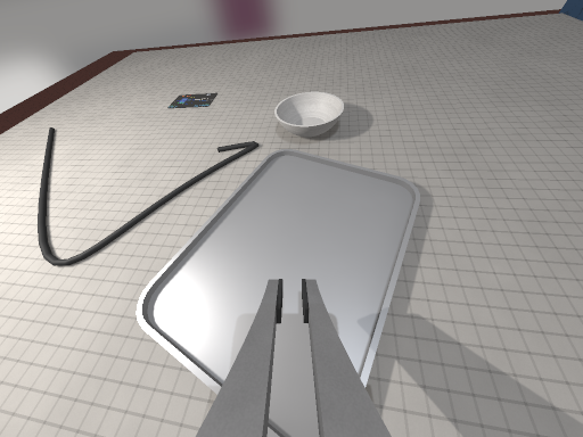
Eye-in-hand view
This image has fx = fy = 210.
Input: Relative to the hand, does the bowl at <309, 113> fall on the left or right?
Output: Right.
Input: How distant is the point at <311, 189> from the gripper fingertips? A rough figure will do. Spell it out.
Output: One hundred thirty-one millimetres.
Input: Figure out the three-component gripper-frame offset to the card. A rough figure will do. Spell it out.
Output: One hundred ninety-two millimetres left, then one hundred seventy-two millimetres up, then three hundred fifty-two millimetres forward.
